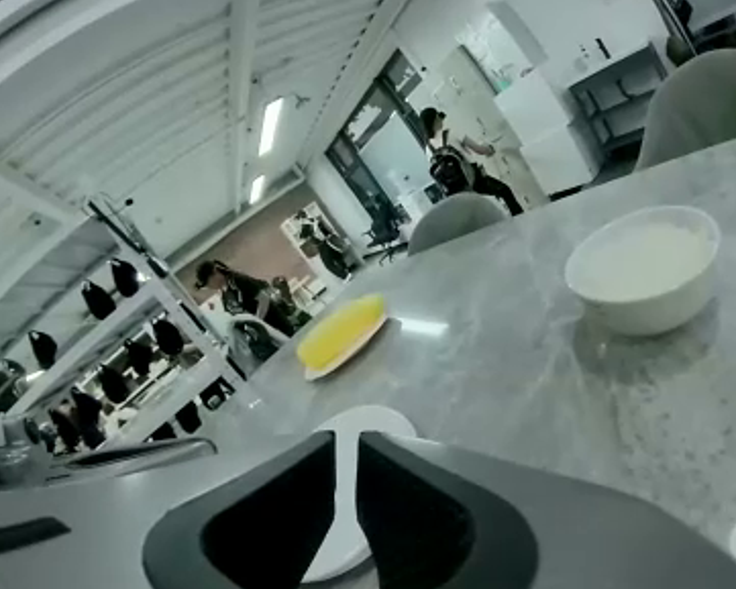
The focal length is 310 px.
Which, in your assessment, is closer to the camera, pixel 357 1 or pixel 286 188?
pixel 357 1

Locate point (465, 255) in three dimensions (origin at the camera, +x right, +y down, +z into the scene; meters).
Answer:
(0.158, -0.061, 0.482)

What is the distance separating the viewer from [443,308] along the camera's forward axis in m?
0.382

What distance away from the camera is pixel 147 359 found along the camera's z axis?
1484 millimetres

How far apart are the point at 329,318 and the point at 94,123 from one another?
250.2 cm

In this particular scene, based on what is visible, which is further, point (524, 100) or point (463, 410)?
point (524, 100)

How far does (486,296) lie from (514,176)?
2.889 meters

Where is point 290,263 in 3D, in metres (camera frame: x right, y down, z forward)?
(-1.135, -0.445, 4.392)

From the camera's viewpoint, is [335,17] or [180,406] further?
[335,17]

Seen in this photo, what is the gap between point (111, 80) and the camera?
1.354 meters

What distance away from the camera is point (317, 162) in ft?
14.548

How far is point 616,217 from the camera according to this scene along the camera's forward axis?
278 millimetres

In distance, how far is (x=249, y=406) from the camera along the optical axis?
1.734 feet

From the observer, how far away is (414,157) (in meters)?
4.198

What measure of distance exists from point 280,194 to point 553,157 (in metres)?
3.581

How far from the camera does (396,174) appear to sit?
4.507m

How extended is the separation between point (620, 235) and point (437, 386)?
19.0 cm
